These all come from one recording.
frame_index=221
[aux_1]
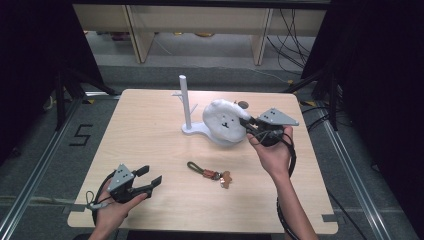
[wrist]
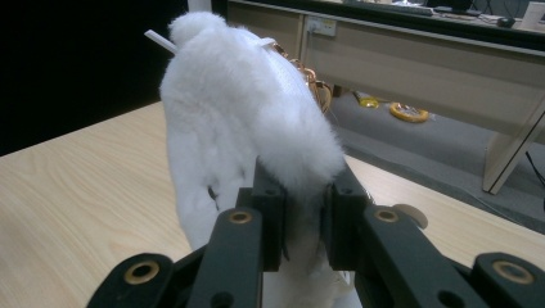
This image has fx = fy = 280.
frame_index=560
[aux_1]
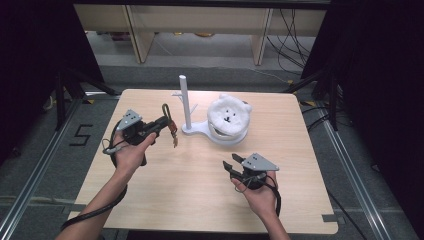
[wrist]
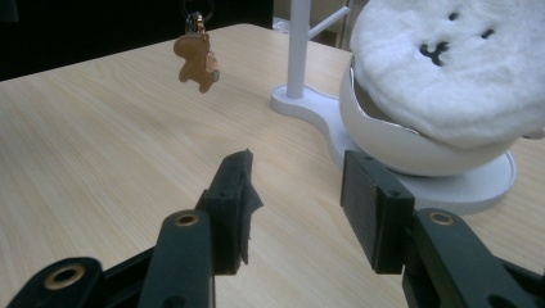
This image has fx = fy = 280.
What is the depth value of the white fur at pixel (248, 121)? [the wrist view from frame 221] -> 103 mm.
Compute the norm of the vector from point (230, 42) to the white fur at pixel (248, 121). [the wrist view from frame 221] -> 30 mm.
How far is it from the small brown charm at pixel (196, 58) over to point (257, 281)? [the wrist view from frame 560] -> 186 mm.
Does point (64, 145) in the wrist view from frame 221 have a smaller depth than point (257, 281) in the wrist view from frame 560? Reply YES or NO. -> NO.
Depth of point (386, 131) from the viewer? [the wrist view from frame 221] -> 1937 mm.
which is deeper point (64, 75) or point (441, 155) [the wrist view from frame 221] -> Point (441, 155).
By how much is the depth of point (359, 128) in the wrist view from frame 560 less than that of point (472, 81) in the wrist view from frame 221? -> 1059 mm.
